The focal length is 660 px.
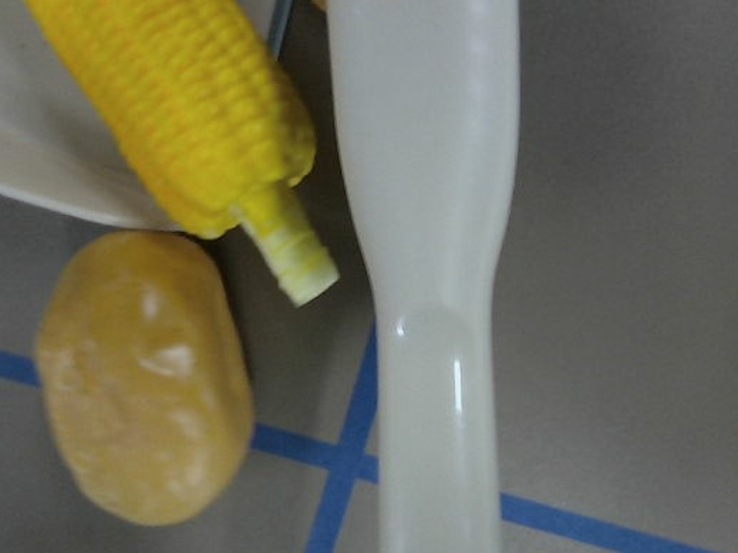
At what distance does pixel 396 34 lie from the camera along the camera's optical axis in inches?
4.83

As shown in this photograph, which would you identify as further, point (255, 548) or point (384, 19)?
point (255, 548)

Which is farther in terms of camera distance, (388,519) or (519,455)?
(519,455)

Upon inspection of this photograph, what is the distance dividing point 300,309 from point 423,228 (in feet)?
0.37

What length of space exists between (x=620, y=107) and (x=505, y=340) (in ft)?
0.28

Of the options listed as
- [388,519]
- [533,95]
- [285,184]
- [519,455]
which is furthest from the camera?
[519,455]

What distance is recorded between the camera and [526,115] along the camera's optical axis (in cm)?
21.3

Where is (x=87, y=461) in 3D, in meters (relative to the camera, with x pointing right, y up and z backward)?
(-0.081, -0.053, -0.189)

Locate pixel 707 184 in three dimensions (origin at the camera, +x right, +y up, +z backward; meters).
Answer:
(0.110, 0.030, -0.213)

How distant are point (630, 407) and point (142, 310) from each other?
0.16m

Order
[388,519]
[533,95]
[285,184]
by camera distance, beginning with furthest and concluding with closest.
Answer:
[533,95], [285,184], [388,519]

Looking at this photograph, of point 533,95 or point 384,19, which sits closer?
point 384,19

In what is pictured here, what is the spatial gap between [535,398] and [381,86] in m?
0.14

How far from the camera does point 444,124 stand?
0.12 metres

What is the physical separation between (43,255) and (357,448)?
0.427 feet

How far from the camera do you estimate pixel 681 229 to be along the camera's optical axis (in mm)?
216

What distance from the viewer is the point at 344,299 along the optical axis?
0.23 m

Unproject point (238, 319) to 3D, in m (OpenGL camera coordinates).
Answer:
(-0.046, -0.015, -0.231)

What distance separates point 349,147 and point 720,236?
0.488ft

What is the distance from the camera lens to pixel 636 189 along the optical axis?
215mm

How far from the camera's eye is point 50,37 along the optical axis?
0.18 metres

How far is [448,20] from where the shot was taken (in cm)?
12.1

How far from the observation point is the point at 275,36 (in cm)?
21.3
